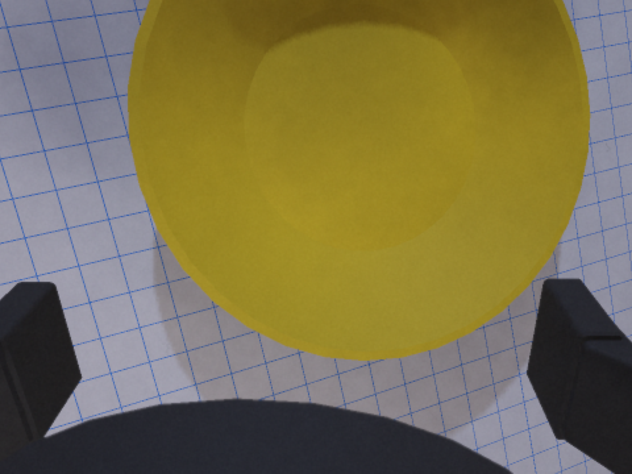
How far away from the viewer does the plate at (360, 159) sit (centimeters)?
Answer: ~18 centimeters
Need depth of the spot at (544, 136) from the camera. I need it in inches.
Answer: ~7 inches
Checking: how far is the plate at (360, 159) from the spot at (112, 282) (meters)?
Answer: ~0.09 meters
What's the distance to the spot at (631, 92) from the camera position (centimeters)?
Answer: ~21 centimeters
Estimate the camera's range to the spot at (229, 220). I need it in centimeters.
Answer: ~17 centimeters
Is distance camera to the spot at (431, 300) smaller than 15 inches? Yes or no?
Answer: yes
